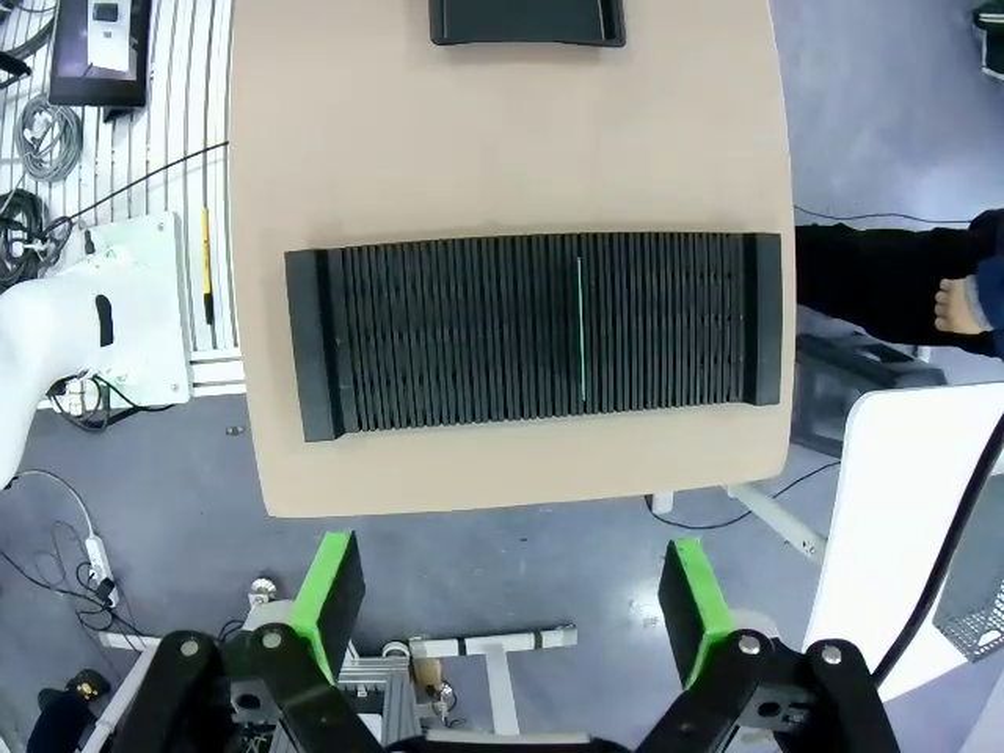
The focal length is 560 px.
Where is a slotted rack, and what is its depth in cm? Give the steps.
Position in the image: (457, 333)
Opposite edges: (531, 236), (546, 417)
Apparent size = √((546 - 531)² + (417 - 236)²) = 182 px
Real size ≈ 17.8 cm
Distance from the camera = focal length · real size / apparent size = 560 · 17.8 / 182 = 54.8 cm
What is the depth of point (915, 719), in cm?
203.8
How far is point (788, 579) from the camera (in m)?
1.755
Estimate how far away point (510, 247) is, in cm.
51.8
